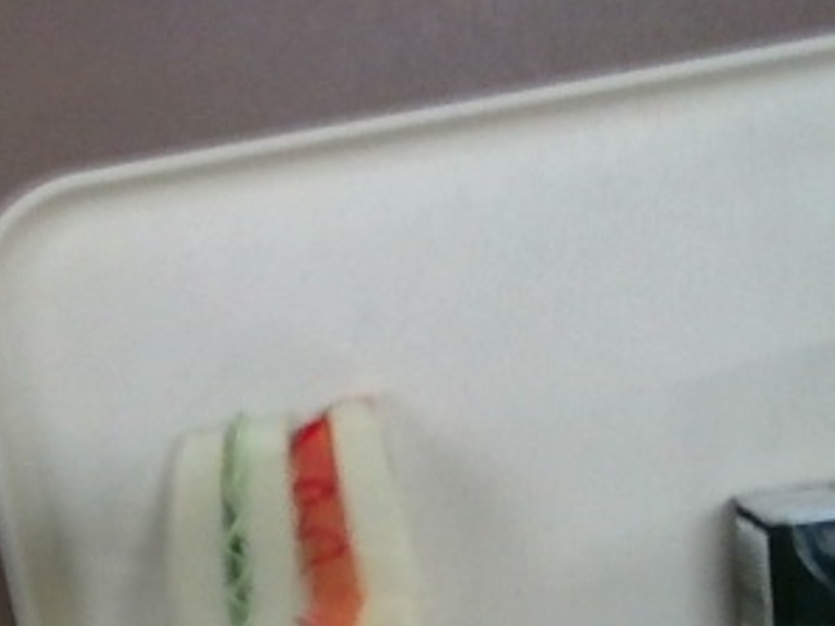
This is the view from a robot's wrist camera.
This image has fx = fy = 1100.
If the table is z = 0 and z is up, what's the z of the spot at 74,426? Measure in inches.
0.0 in

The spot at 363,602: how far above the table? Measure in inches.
2.0 in

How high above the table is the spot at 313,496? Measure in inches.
1.1 in

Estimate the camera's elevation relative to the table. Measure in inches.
10.3 in

